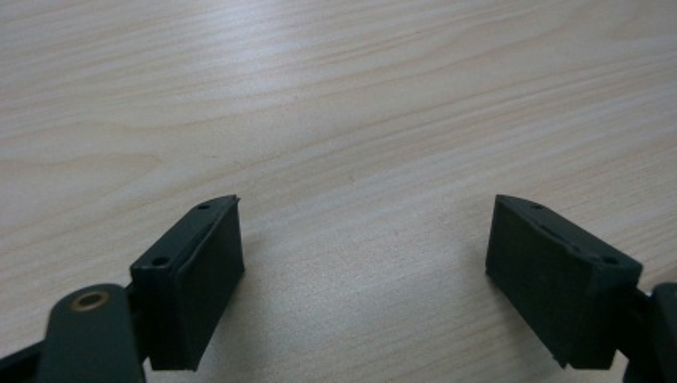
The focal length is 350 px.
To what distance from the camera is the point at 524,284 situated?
0.078 meters

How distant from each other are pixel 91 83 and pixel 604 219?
7.86 inches

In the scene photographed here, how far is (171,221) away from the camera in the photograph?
4.45 inches

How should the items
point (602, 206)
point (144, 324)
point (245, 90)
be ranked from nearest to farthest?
point (144, 324), point (602, 206), point (245, 90)

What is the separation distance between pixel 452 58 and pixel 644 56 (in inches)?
3.40

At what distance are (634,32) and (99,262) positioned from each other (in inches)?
9.43

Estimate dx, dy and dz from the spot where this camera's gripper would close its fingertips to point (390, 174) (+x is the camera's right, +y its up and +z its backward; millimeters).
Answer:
(9, 13, -9)

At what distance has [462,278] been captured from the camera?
0.343ft

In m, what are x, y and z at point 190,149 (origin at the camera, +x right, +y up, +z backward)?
(-0.054, 0.016, -0.126)

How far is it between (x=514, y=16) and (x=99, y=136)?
0.623 feet

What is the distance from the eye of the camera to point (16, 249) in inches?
4.21

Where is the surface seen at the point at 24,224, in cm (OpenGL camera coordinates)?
(-10.2, -1.1, -11.1)

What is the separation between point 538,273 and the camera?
7.3 centimetres

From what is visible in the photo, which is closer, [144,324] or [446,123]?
[144,324]

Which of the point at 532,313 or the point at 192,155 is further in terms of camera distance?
the point at 192,155

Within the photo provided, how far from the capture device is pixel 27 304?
9.9 centimetres

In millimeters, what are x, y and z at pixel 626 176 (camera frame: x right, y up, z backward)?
(103, 6, -123)

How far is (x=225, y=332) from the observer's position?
0.097 meters

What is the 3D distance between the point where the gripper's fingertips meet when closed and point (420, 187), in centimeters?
2.2

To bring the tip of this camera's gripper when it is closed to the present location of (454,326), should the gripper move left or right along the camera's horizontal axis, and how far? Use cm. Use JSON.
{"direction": "right", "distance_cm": 2.3}

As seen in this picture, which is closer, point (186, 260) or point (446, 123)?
point (186, 260)

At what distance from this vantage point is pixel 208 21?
6.39 inches

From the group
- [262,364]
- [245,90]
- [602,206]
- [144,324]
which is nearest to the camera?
[144,324]

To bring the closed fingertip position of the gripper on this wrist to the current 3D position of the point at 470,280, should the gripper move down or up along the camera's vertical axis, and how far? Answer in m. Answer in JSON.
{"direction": "down", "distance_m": 0.019}

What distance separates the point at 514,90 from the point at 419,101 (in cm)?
4.1

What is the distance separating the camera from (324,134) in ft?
0.427

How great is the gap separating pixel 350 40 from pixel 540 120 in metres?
0.087
